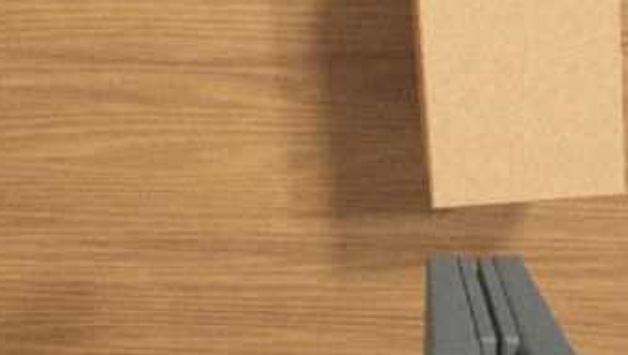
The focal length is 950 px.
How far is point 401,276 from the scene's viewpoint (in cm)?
36.5

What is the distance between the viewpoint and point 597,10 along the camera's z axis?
0.829 ft

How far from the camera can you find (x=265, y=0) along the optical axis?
0.335 meters

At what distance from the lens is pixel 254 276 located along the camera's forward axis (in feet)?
1.210

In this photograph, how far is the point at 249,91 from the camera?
34.6 cm
